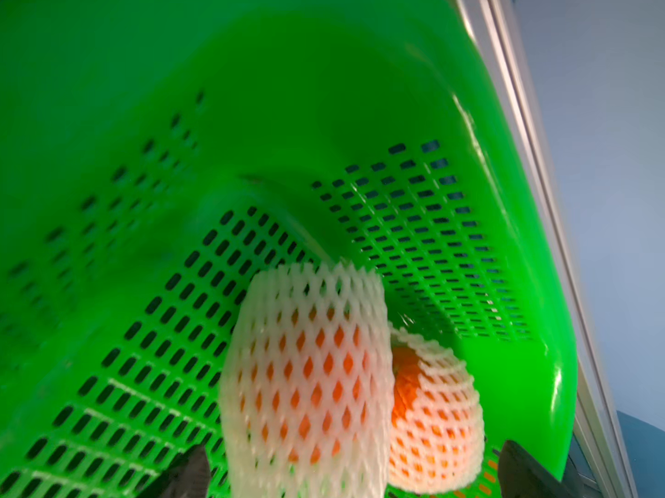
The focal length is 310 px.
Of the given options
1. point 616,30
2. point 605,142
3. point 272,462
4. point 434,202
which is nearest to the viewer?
point 272,462

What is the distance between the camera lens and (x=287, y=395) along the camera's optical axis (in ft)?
0.36

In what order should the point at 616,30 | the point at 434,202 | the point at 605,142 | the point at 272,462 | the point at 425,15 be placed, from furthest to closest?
the point at 605,142, the point at 616,30, the point at 434,202, the point at 272,462, the point at 425,15

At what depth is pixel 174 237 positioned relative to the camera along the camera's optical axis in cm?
13.6

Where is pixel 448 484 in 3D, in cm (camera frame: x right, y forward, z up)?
(6.0, 14.9, -11.4)

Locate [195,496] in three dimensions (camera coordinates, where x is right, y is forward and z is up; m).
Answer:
(-0.036, 0.082, -0.062)

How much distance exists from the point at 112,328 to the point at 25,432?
4.1cm

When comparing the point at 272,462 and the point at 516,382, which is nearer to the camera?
the point at 272,462

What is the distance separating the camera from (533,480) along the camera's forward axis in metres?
0.07

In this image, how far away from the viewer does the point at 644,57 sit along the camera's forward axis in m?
0.15

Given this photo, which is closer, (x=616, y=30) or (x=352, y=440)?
(x=352, y=440)

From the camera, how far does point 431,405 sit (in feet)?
0.48

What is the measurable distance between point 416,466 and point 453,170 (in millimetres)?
133

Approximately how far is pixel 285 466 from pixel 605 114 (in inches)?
9.61

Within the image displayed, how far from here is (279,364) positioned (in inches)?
4.48

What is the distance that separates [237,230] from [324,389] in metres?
0.08

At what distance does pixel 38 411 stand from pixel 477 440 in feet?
0.63

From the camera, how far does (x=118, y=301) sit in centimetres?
12.8

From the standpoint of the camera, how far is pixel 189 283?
14.1 cm

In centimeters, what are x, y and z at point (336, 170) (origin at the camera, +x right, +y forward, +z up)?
(0.2, 13.9, 3.2)

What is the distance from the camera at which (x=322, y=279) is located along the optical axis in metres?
0.12

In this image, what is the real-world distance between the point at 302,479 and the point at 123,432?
3.23 inches
